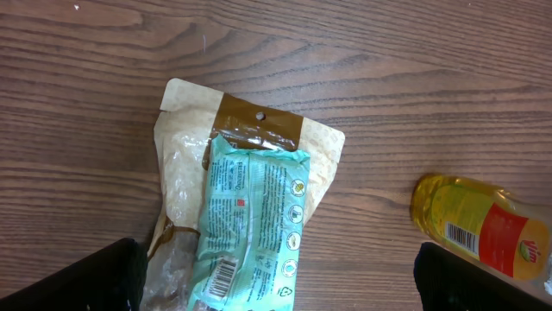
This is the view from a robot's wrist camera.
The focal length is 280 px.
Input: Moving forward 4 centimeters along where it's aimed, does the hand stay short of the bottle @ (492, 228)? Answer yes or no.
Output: yes
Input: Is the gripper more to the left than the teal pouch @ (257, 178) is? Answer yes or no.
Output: no
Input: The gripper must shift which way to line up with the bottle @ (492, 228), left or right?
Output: right
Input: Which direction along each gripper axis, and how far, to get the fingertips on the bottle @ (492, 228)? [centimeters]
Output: 15.5 centimeters right, then 6.1 centimeters down, then 8.5 centimeters forward
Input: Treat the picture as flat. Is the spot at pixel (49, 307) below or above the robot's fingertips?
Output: below
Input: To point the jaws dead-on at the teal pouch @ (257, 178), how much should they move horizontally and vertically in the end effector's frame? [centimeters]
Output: 1.3 centimeters left, then 3.0 centimeters down
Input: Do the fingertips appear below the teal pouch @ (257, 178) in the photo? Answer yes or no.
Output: yes
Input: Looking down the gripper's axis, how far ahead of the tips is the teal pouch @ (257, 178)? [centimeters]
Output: about 10.2 centimeters
